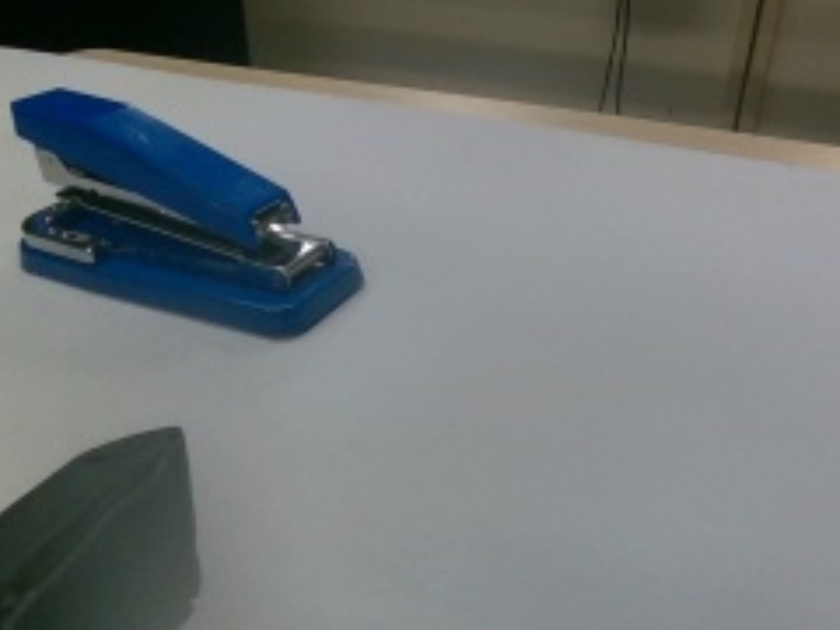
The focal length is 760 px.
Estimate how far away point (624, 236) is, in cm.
31.1
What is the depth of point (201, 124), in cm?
42.3
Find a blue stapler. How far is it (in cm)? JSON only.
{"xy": [166, 232], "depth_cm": 26.6}
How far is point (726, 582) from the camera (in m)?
0.17
